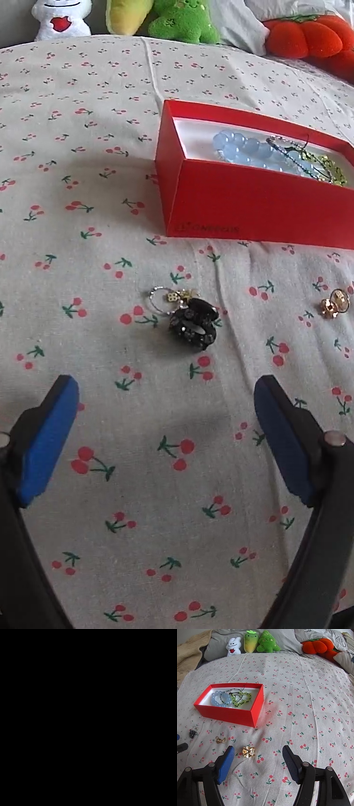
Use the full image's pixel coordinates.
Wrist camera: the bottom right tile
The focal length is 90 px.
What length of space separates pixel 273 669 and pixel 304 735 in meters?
0.299

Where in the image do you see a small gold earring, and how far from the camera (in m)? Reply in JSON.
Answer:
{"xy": [220, 740], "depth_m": 0.182}

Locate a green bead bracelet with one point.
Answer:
[242, 701]

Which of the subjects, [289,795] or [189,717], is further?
[189,717]

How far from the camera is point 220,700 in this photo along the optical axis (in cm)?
20.5

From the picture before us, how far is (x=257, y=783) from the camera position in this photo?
0.121 metres

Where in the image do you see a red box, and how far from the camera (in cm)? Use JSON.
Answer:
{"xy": [229, 715], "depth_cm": 18.1}

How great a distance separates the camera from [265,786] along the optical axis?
117mm

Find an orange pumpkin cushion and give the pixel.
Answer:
(315, 645)

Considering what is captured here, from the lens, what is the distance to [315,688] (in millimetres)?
276

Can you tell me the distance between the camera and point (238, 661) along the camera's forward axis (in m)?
0.393

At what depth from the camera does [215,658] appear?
604 mm

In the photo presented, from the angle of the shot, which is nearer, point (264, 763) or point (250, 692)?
point (264, 763)

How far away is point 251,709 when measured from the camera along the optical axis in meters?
0.157

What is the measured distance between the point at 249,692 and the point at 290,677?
0.659 feet

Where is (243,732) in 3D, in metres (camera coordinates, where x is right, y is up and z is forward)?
(-0.049, -0.033, 0.190)

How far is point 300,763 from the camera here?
7.2 centimetres

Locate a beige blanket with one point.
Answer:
(179, 660)

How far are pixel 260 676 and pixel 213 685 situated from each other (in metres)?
0.173

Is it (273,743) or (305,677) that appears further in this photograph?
(305,677)

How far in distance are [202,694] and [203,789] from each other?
0.832 ft

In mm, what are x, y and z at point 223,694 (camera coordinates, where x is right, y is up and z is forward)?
(-108, 61, 209)

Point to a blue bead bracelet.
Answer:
(219,700)
